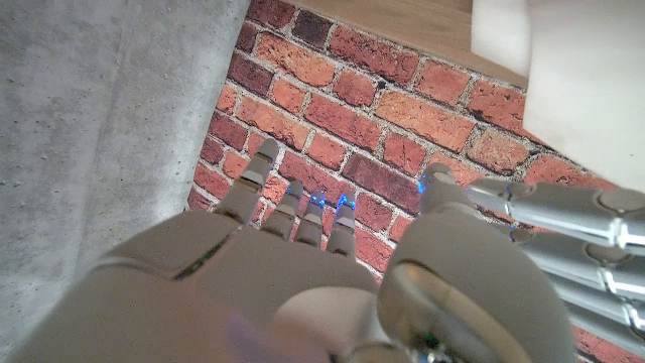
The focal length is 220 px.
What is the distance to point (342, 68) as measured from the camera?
1.583 feet

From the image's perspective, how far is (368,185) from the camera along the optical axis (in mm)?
490

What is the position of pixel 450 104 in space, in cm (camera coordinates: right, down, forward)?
(23.7, -15.1, 42.9)

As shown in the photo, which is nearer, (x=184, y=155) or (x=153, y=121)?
(x=153, y=121)

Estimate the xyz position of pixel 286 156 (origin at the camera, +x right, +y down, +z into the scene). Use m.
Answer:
(-0.097, -0.073, 0.536)

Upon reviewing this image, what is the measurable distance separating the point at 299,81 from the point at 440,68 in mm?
292

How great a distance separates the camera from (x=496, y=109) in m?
0.409

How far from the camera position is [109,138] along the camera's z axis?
1.532ft

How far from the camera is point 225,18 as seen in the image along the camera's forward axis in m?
0.574

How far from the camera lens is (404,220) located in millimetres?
474

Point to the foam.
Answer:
[590, 82]

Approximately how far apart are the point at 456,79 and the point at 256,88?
427 mm

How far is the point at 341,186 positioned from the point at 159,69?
0.466m

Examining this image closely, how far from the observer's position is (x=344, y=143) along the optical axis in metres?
0.500

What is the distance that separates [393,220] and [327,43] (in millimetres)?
380

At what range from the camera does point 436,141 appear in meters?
0.442

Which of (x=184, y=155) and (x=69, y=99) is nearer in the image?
(x=69, y=99)
